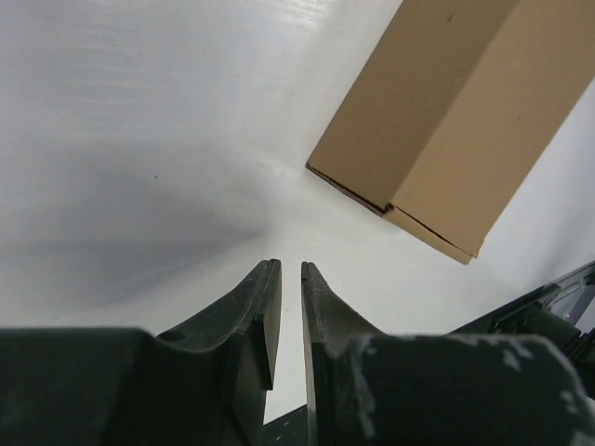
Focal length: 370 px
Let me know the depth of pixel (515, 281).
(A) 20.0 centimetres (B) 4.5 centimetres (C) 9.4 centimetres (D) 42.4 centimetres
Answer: D
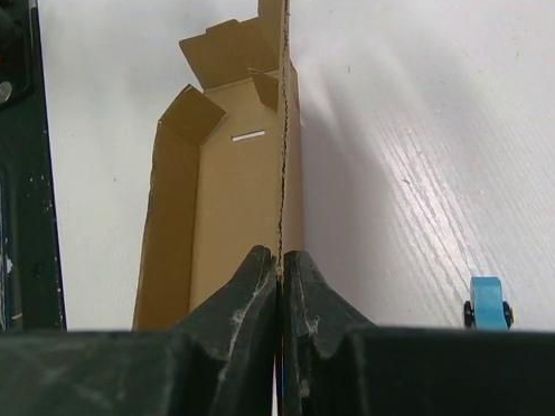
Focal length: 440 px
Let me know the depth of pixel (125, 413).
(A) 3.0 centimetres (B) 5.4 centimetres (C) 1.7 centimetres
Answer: A
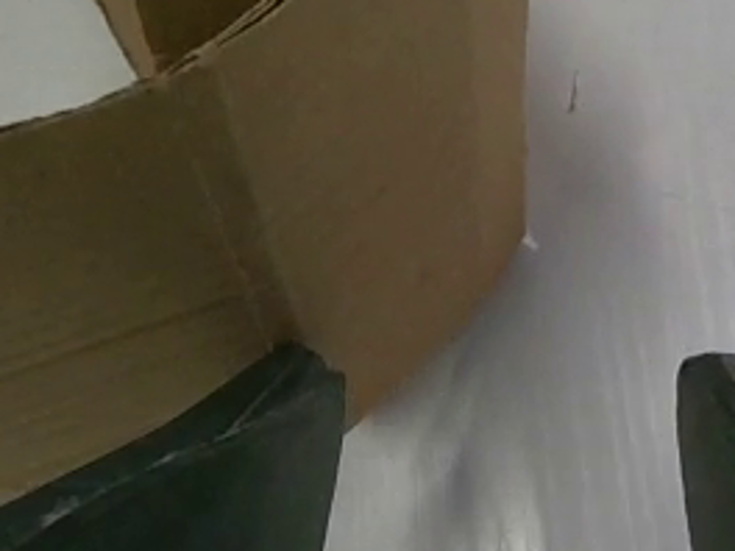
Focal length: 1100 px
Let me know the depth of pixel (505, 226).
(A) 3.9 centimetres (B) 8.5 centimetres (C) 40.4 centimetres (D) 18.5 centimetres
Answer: D
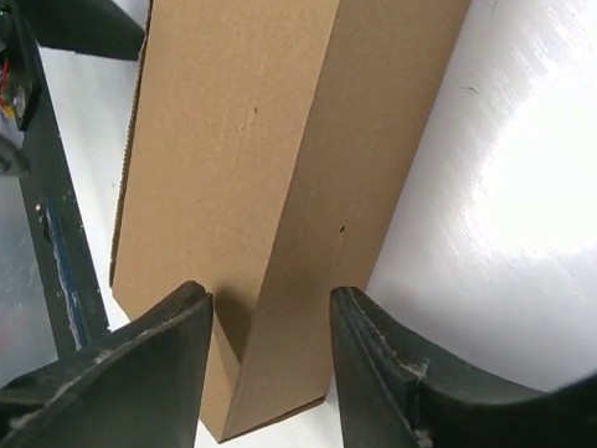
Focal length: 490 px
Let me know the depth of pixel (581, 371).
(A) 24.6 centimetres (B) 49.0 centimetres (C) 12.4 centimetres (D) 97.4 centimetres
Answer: C
